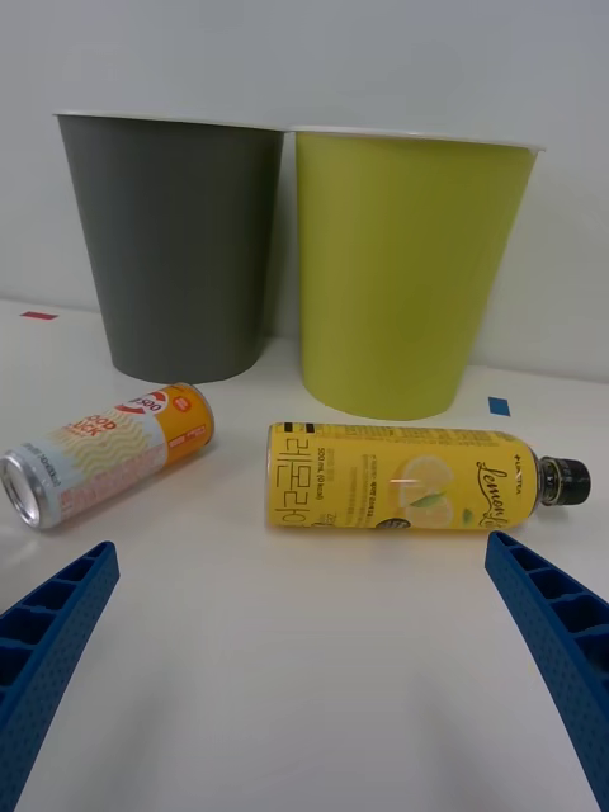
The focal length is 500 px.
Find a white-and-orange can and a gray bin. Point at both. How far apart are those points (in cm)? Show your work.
White-and-orange can: pixel (104, 453), depth ≈ 30.3 cm
Gray bin: pixel (171, 242), depth ≈ 41.7 cm
Gap in the image plane ≈ 16.7 cm
Depth gap = 41.7 - 30.3 = 11.4 cm
Total distance = √(gap in the image plane² + depth gap²) = √(16.7² + 11.4²) = 20.2 cm
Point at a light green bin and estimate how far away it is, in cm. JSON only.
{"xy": [404, 269], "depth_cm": 38.2}
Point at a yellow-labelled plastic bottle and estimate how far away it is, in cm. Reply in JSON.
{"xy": [420, 478], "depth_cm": 29.0}
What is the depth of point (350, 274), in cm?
39.7
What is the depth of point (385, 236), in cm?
37.0
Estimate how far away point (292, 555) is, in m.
0.30
